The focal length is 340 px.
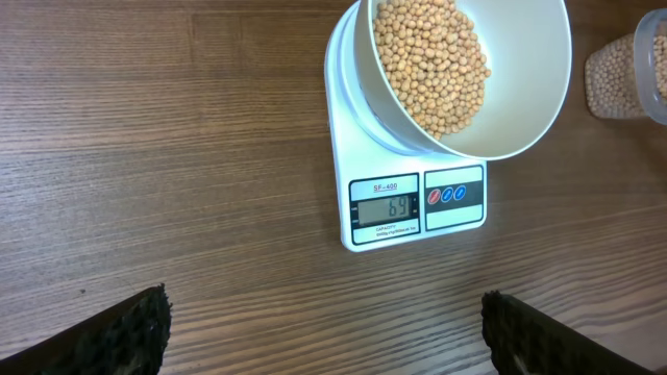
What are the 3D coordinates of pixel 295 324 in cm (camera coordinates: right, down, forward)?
(-3.2, 11.3, 28.0)

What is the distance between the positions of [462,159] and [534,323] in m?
0.253

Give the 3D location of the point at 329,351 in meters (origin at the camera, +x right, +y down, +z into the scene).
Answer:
(-0.004, 0.140, 0.290)

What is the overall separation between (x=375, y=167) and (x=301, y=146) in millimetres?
64

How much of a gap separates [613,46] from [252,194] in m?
0.416

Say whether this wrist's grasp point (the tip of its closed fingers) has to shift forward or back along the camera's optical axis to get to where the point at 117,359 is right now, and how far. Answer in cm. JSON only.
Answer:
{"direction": "back", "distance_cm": 1.9}

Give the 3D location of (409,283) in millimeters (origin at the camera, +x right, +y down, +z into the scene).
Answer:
(70, 90, 317)

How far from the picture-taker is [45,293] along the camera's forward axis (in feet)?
0.734

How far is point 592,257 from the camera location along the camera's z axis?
403mm

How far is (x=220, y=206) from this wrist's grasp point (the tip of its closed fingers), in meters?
0.189

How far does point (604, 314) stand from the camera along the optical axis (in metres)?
0.410

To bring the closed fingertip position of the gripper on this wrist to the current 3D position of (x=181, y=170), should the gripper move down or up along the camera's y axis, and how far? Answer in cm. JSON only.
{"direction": "up", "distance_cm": 4.7}

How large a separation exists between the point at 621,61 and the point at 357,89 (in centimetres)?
31.1

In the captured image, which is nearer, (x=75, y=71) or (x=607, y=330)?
(x=75, y=71)

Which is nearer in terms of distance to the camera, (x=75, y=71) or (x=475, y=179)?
(x=75, y=71)

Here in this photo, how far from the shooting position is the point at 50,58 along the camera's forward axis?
22.6 centimetres

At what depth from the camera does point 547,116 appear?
9.56 inches

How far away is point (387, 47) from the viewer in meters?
0.249

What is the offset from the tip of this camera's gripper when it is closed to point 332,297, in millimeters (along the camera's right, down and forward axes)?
(0, 60, 196)

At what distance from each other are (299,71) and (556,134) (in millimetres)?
303

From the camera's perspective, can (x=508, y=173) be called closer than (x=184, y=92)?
No

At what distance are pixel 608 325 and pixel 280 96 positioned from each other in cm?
47.2

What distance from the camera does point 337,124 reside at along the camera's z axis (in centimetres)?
27.2

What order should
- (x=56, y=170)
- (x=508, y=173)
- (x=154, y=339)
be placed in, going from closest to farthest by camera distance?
(x=154, y=339)
(x=56, y=170)
(x=508, y=173)

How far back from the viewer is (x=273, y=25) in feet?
0.910

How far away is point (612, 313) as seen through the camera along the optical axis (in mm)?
414

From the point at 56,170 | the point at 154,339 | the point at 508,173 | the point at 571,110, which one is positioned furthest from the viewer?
the point at 571,110
